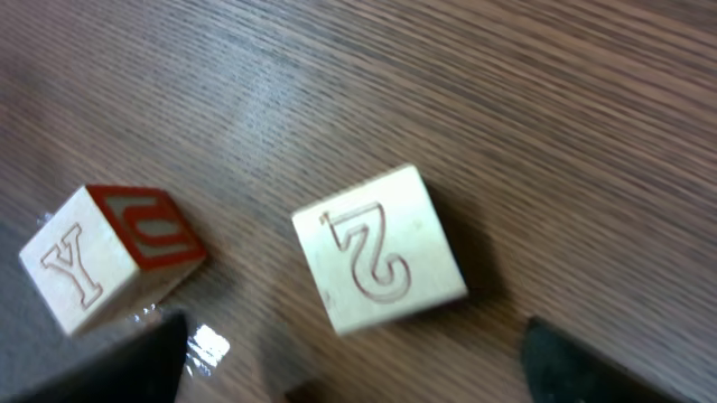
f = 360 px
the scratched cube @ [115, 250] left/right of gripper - left
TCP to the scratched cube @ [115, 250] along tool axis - 7 millimeters
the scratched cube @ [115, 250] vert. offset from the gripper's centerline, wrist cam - 21 millimeters up
